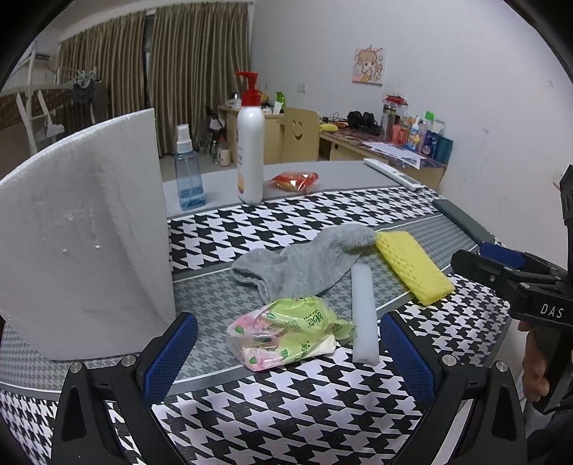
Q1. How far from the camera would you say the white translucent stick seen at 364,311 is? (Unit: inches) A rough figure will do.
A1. 7

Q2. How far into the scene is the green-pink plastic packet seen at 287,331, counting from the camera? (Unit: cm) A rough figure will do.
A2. 14

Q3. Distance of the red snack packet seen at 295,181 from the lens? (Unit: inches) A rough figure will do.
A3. 14

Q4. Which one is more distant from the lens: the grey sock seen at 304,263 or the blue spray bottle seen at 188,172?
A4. blue spray bottle

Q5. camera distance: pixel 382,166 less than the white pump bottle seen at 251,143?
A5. no

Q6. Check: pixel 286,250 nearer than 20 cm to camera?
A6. no

